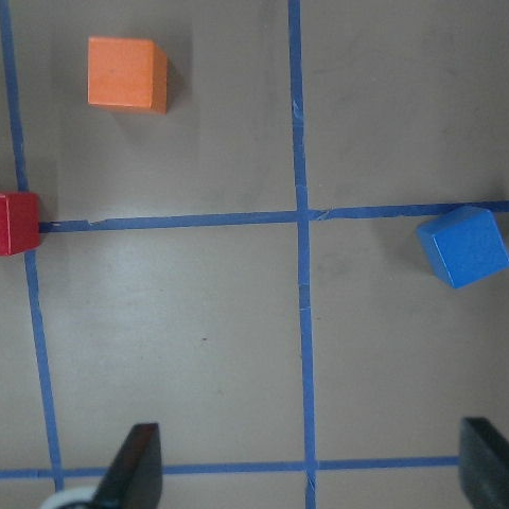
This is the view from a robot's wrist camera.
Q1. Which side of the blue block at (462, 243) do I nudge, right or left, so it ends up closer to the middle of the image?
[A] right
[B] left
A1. A

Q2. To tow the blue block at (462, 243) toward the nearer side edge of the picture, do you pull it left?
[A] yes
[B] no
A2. B

